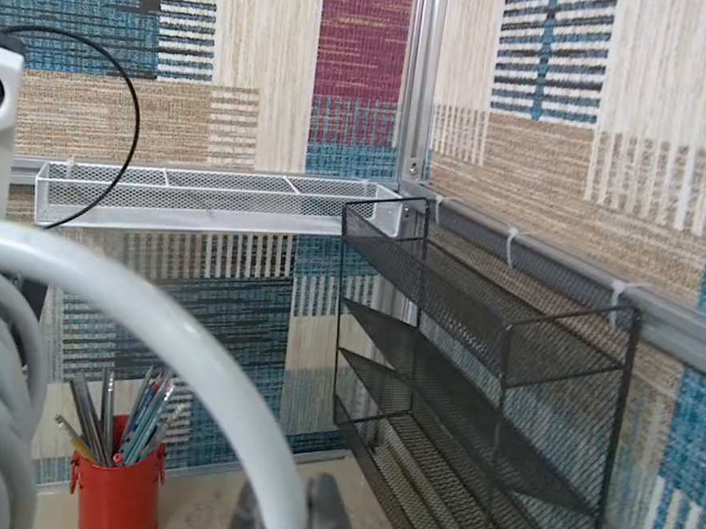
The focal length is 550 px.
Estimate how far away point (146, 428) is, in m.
0.652
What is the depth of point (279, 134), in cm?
75.7
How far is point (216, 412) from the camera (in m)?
0.080
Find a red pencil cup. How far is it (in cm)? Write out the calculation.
Pixel: (119, 493)
Edge pixels: (79, 502), (157, 502)
Apparent span = 157 − 79 = 78 px
Actual span ≈ 8.6 cm
Depth = focal length × actual span / apparent span = 550 × 8.6 / 78 = 60.6 cm
